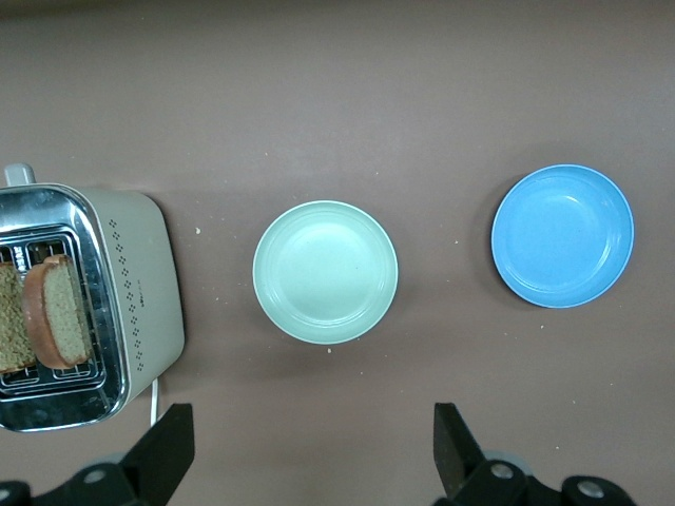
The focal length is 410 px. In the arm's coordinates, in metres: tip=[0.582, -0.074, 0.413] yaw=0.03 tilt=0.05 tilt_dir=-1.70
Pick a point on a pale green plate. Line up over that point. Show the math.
Pale green plate: at (325, 272)
Where the gripper would land: (335, 262)
Gap right in the picture: about -0.015 m
Gap up in the picture: about -0.014 m
Picture right, in the arm's axes = (cos(yaw), sin(yaw)) = (cos(0.03), sin(0.03)) = (1.000, 0.030)
Picture up, in the arm's axes = (-sin(yaw), cos(yaw)) = (-0.030, 1.000)
Move = gap right * picture right + gap up * picture up = -0.015 * (1.000, 0.030) + (-0.014) * (-0.030, 1.000) = (-0.015, -0.014) m
New position = tip + move = (0.582, -0.074) + (-0.015, -0.014) = (0.567, -0.088) m
Length of the move = sqrt((-0.015)^2 + (-0.014)^2) = 0.021 m
Lined up before the move (within 0.02 m)? 0.021 >= 0.02, so no
